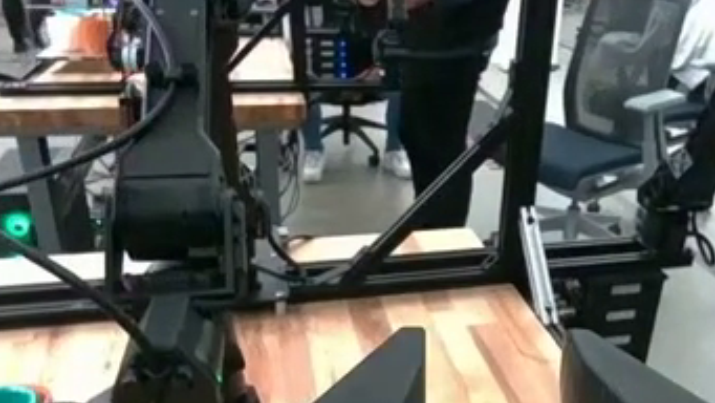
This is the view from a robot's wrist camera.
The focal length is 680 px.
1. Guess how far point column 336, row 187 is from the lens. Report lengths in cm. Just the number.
343
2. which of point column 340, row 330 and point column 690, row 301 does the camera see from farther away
point column 690, row 301
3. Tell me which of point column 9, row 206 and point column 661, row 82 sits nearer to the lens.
point column 9, row 206
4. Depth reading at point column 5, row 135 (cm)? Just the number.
176
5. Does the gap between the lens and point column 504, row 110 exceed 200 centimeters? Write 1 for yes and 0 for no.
0
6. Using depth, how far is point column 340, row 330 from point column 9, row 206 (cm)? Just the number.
173
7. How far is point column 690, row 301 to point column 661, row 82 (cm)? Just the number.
85
